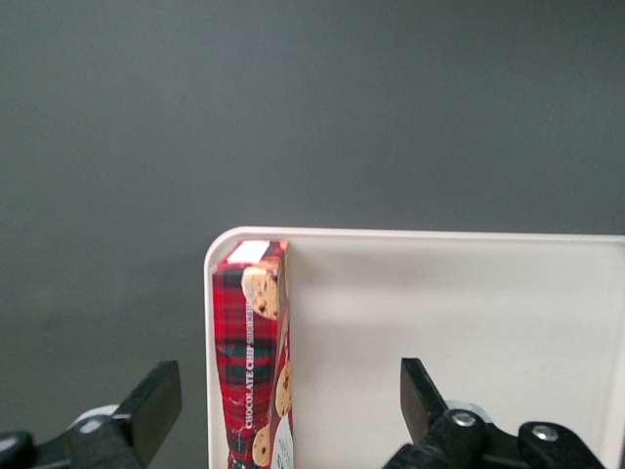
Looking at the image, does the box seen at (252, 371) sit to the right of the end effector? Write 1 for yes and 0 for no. 0
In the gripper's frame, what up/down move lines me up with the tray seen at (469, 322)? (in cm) It's 4.0 centimeters down in the gripper's frame.
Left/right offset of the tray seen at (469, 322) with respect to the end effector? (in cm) Close to 13.9 centimeters right.
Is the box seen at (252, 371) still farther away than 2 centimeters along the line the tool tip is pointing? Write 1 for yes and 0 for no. 1
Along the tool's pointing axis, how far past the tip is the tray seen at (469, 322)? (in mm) 141 millimeters along the approach axis.
